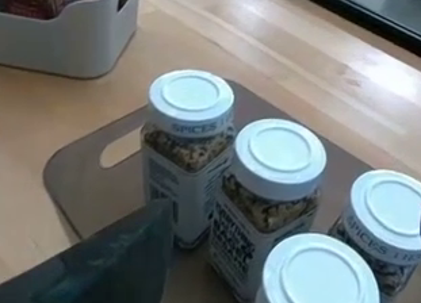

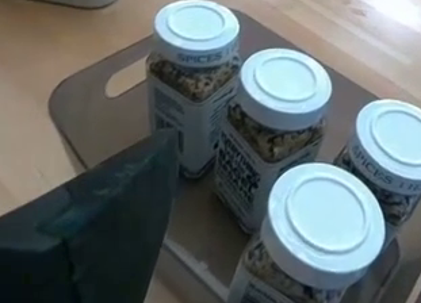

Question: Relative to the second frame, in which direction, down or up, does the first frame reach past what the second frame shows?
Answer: Up

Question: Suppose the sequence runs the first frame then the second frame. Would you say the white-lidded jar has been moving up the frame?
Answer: Yes

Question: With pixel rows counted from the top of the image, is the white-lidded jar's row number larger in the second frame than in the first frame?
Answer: No

